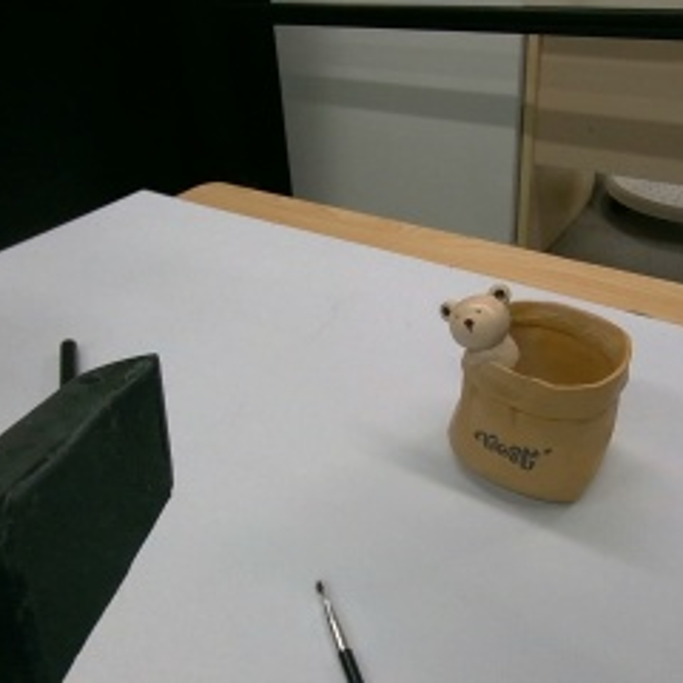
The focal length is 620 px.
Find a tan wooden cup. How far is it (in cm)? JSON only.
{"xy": [536, 414], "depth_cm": 27.5}
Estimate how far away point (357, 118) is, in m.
1.705
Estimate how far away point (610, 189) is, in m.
1.896
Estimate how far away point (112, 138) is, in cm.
146.3
